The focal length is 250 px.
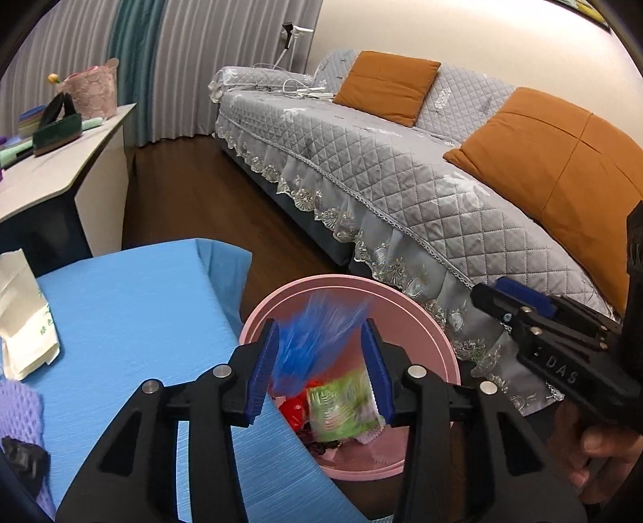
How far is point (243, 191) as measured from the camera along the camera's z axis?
1.041m

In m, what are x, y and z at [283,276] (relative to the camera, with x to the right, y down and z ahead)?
(-0.111, 0.038, 0.699)

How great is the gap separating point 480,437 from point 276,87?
1.747m

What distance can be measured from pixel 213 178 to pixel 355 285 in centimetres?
108.1

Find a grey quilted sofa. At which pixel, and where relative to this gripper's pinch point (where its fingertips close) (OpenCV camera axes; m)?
(402, 169), offset (0.155, -0.214, 0.307)

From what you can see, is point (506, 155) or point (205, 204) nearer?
point (506, 155)

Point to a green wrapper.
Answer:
(346, 406)

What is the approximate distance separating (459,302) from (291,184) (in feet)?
1.857

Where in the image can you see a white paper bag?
(24, 322)

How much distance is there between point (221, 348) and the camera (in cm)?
18.0

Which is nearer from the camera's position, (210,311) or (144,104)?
(210,311)

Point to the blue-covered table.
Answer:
[121,306]

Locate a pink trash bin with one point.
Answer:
(416,340)

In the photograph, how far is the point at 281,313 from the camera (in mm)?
294

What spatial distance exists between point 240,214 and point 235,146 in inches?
17.55

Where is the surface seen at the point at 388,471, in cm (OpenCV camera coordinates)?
(5.7, 17.9, 15.0)

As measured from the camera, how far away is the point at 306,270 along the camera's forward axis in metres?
0.737

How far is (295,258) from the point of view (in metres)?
0.768

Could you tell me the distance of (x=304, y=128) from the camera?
0.630 metres

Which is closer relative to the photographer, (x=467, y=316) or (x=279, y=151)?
(x=467, y=316)

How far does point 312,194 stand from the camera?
0.667m

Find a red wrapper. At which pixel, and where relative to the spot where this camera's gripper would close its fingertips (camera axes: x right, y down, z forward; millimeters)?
(295, 410), offset (-40, 195, 204)

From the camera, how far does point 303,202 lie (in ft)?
2.280
